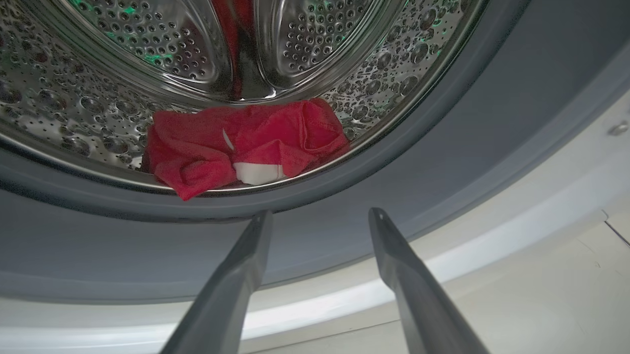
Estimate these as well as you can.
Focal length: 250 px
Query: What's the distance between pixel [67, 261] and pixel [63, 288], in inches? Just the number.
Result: 0.6
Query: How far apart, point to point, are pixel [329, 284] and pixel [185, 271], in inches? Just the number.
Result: 4.2
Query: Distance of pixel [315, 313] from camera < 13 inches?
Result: yes
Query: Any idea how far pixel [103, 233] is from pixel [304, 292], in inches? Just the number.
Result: 5.7
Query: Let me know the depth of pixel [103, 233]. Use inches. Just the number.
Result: 5.8
